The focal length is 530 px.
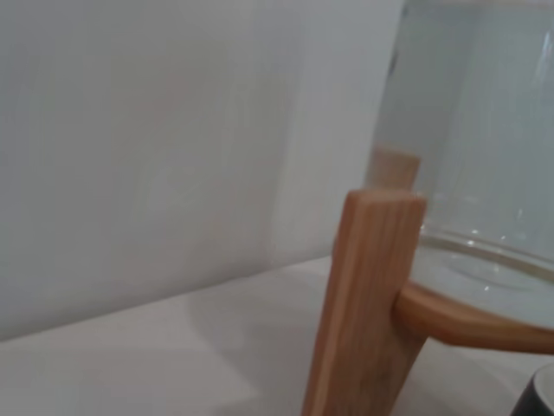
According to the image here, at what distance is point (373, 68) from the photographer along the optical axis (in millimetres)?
484

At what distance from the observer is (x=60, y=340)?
12.41 inches

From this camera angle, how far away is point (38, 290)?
1.069ft

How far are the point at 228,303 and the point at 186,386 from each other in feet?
0.316

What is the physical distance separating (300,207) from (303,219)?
1.4 centimetres

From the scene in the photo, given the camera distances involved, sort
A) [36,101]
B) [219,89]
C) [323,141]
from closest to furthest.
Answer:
[36,101] < [219,89] < [323,141]

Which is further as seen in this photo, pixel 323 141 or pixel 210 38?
pixel 323 141

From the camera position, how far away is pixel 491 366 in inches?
15.18

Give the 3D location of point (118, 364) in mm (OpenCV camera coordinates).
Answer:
(-88, 88, 304)

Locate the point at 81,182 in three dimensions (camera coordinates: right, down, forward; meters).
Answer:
(-0.113, -0.017, 0.318)

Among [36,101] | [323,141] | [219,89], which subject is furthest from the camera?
[323,141]

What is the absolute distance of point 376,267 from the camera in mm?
209

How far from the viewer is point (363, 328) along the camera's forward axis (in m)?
0.218

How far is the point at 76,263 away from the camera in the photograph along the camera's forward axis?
33.7 centimetres

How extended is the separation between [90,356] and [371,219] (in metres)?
0.196

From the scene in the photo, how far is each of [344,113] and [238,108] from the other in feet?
0.424

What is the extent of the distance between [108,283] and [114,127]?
0.109m

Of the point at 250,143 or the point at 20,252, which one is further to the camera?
the point at 250,143

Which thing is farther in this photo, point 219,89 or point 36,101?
point 219,89

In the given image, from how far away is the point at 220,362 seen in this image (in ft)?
1.055

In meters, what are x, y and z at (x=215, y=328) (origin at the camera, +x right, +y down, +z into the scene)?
(-0.038, 0.079, 0.354)

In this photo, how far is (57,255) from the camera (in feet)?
1.068
